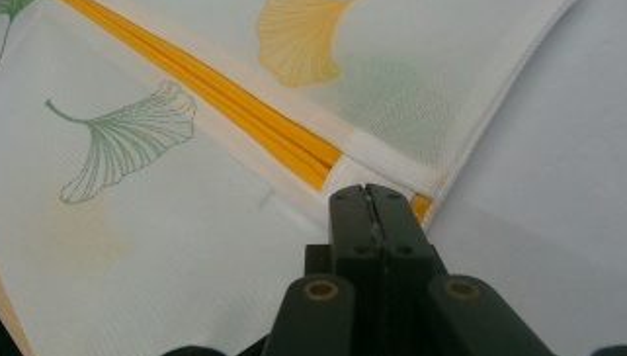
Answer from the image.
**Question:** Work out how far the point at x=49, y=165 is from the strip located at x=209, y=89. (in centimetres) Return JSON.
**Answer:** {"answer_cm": 7.4}

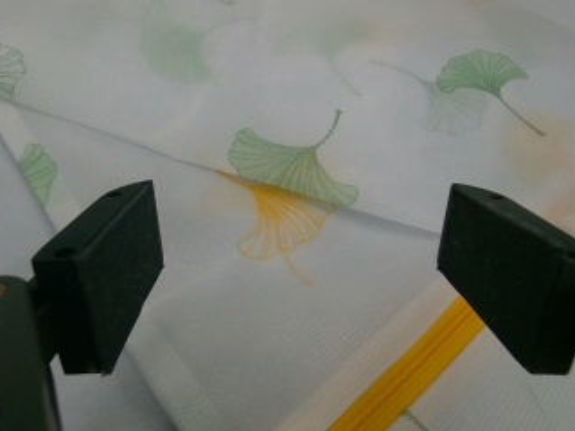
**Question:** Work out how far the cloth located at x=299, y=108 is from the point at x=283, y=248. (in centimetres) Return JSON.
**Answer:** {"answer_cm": 7.3}

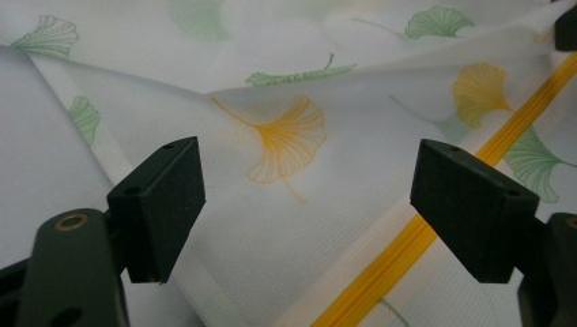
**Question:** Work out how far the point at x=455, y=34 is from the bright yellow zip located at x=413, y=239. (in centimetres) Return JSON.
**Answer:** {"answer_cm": 15.1}

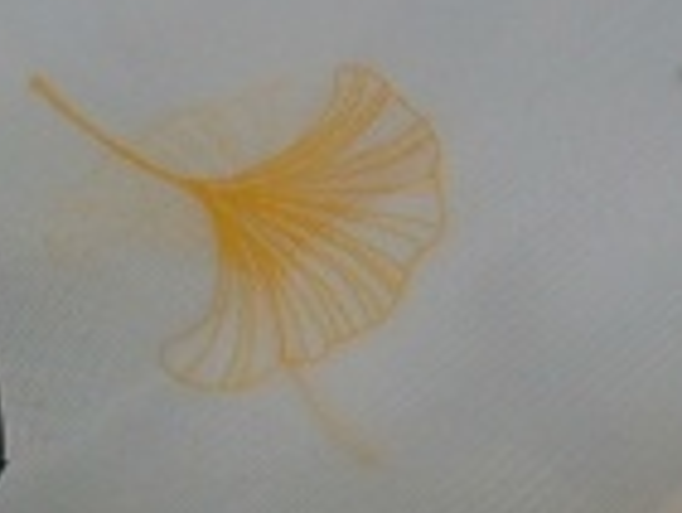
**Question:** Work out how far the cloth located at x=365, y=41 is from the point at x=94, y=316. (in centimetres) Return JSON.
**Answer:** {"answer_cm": 6.2}

